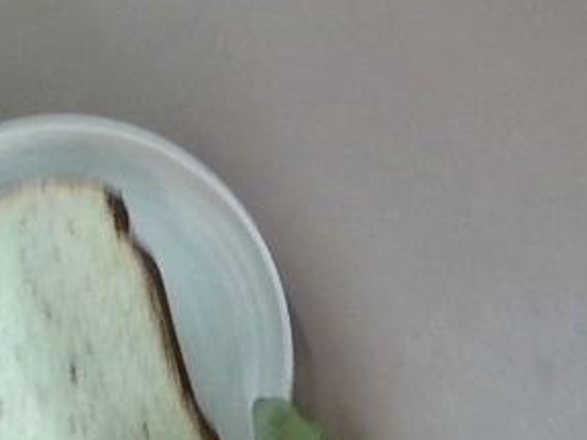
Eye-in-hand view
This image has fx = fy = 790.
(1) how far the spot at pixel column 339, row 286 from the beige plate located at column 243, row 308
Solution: 42 mm
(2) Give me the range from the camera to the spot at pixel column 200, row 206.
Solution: 330 mm
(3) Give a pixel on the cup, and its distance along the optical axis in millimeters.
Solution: No cup in this image
